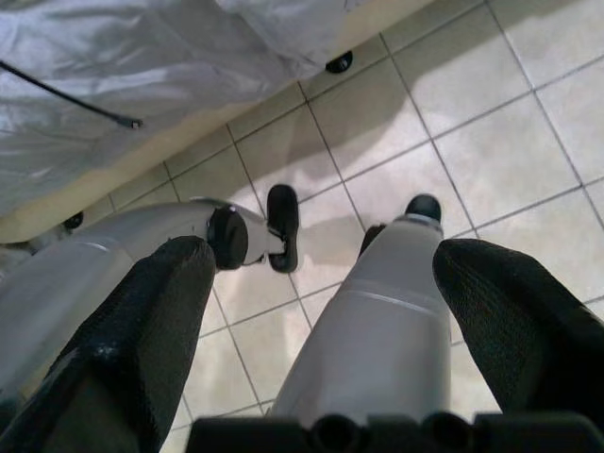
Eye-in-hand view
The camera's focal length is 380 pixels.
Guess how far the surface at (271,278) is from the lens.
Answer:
30.1 inches.
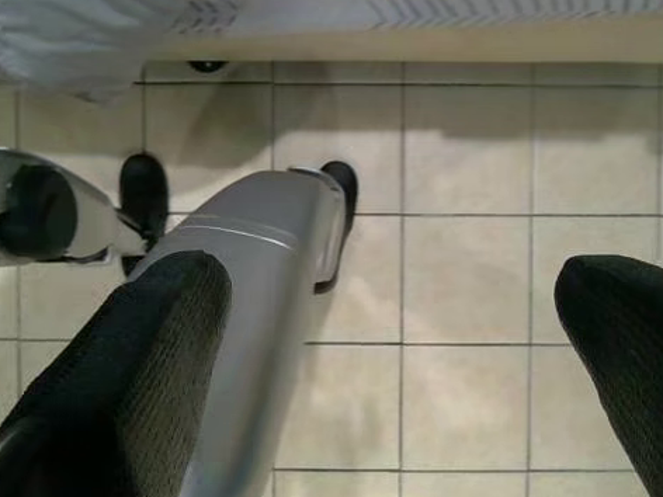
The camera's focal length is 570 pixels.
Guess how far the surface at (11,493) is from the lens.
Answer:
2.2 inches.
